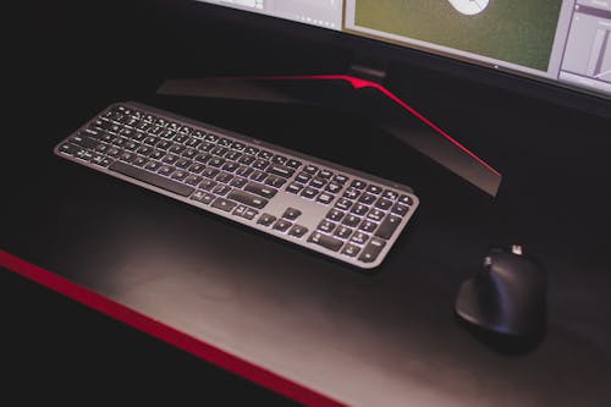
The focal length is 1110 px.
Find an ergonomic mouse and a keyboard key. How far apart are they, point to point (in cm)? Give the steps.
Ergonomic mouse: pixel (506, 295), depth ≈ 112.1 cm
Keyboard key: pixel (152, 179), depth ≈ 129.4 cm
Difference across the image ≈ 40.1 cm
Depth difference = 129.4 - 112.1 = 17.3 cm
Total distance = √(difference across the image² + depth difference²) = √(40.1² + 17.3²) = 43.7 cm
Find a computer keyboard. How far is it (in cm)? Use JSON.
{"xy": [248, 180], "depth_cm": 127.6}
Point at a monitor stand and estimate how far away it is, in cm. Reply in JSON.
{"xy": [351, 100], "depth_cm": 137.3}
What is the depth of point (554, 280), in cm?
120.2
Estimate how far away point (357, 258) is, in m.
1.189
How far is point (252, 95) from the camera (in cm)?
142.6
